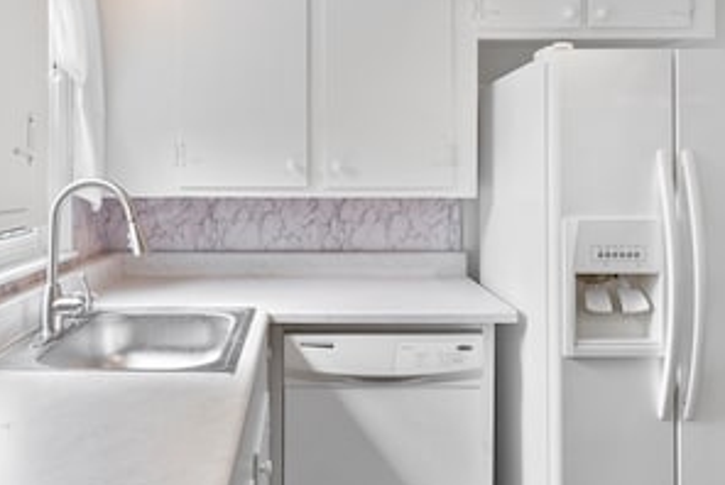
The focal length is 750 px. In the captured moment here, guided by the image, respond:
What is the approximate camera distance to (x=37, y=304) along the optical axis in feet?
6.50

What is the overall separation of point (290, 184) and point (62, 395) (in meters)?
1.44

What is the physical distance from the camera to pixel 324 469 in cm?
236

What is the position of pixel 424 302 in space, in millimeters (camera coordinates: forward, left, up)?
(2485, -201, -187)

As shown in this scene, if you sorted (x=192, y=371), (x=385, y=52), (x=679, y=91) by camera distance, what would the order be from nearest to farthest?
(x=192, y=371) < (x=679, y=91) < (x=385, y=52)

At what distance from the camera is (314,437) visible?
2356mm

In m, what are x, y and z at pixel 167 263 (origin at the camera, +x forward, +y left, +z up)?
(2.98, 0.77, -0.07)

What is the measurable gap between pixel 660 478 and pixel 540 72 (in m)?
1.16

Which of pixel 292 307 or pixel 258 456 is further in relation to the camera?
pixel 292 307

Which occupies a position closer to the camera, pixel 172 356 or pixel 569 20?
pixel 172 356

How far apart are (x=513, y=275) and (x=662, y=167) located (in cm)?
63

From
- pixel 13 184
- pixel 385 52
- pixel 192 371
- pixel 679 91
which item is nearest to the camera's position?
pixel 13 184

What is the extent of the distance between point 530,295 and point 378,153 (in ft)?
2.59

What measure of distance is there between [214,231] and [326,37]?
2.98 feet

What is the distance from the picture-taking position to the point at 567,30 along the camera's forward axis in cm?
271

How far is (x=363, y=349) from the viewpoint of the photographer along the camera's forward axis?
2.33m

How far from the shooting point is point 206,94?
2681 millimetres

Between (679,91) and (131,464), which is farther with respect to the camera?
(679,91)

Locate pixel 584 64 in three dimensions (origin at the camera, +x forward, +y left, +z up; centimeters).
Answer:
(202, -60, 49)

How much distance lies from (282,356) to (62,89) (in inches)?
44.2

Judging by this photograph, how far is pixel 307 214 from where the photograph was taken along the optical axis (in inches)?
119

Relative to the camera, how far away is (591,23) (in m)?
2.69

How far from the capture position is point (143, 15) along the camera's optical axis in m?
2.64
